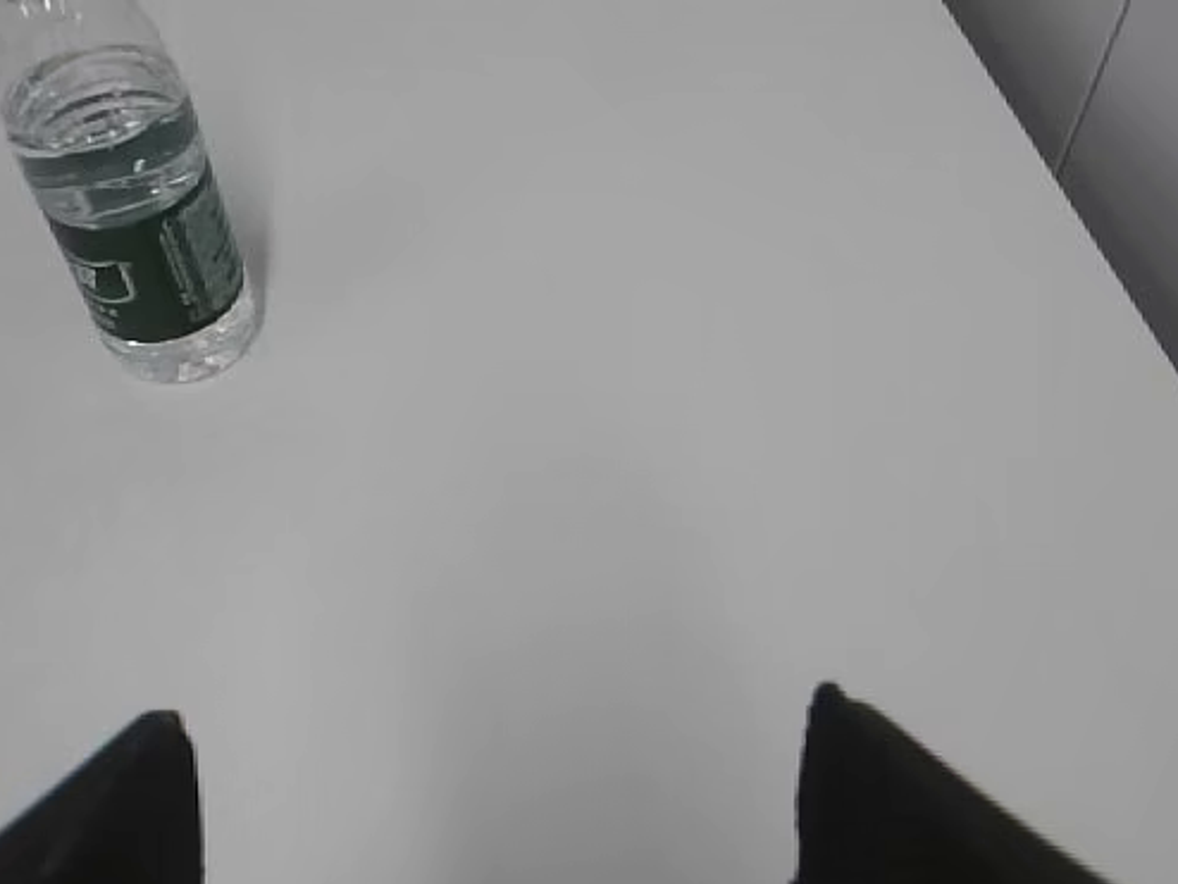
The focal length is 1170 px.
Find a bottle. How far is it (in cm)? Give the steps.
Position in the image: (129, 203)
Endpoints: (40, 211), (208, 148)
Apparent size = √((208 − 40)² + (211 − 148)²) = 179 px
True size ≈ 5.8 cm
Depth = focal length × true size ÷ apparent size = 1170 × 5.8 ÷ 179 = 37.9 cm
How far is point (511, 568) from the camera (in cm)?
39.6
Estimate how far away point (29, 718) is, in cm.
37.0
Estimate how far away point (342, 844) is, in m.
0.343
